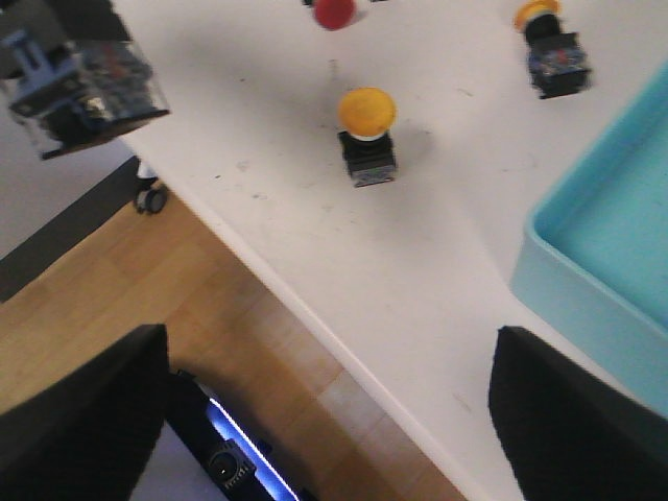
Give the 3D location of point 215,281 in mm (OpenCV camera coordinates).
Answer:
(-256, 95, 1144)

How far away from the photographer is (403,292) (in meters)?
0.374

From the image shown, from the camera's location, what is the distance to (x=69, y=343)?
43.97 inches

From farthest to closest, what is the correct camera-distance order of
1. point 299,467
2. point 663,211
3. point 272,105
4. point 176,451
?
point 299,467 > point 176,451 > point 272,105 > point 663,211

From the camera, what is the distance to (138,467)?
0.101 m

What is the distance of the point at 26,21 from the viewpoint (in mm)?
137

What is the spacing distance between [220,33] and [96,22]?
0.359 meters

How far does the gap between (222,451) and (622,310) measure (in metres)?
0.770

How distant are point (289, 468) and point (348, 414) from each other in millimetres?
147

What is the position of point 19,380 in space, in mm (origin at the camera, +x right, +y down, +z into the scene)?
(-660, 301, 1099)

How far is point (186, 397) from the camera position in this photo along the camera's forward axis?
0.939 metres

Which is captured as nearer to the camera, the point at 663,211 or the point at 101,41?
the point at 101,41

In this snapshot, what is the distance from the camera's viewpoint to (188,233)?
1.191 m

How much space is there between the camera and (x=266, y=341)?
1081 millimetres

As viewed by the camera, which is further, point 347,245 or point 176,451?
point 176,451

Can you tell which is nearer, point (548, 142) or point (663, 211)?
point (663, 211)

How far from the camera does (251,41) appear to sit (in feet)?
1.567

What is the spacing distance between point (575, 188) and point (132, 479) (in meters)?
0.309

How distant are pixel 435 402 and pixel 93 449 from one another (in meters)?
0.293

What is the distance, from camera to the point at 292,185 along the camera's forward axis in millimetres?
417

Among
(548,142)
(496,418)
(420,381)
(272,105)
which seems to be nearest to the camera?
(496,418)

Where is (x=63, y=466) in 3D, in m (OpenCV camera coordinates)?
(-0.038, 0.032, 0.073)

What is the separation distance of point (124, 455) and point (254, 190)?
335 mm
